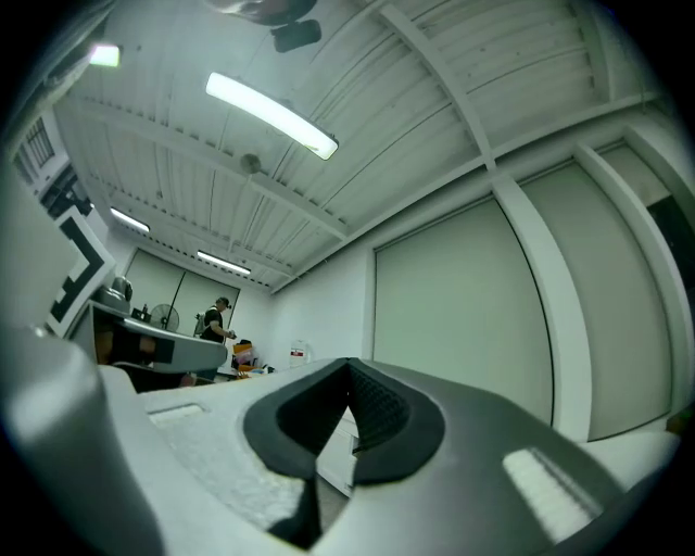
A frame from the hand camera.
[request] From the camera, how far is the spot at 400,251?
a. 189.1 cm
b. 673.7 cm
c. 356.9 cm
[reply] a
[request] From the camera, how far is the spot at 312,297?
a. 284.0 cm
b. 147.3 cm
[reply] a
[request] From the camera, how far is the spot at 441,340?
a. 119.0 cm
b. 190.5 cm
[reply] a
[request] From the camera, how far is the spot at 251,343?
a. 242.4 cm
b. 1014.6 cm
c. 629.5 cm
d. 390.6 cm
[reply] d
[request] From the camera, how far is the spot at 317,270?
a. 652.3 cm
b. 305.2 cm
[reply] b
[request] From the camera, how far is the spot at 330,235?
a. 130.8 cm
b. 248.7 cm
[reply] b
